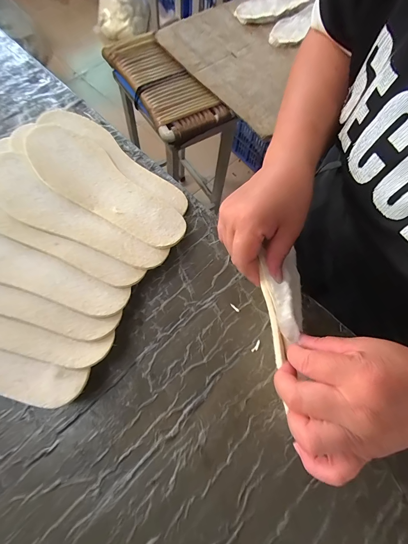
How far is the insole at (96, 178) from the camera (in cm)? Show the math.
Opposite edges: (27, 134), (182, 237)
Physical size ≈ 24.1 cm
Size in pixels = √((182 - 27)² + (237 - 134)²) = 186 px
Focal length ≈ 280 px
Distance from the camera = focal length · physical size / size in pixels = 280 · 24.1 / 186 = 36.3 cm
